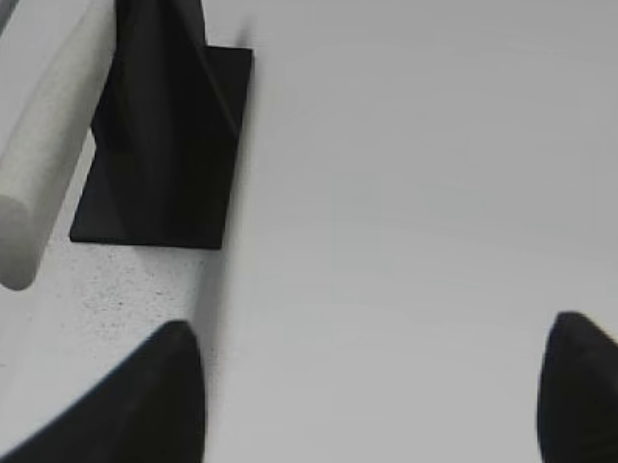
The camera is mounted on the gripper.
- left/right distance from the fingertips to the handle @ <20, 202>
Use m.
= left by 0.107
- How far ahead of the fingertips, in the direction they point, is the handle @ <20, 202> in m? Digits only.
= 0.120
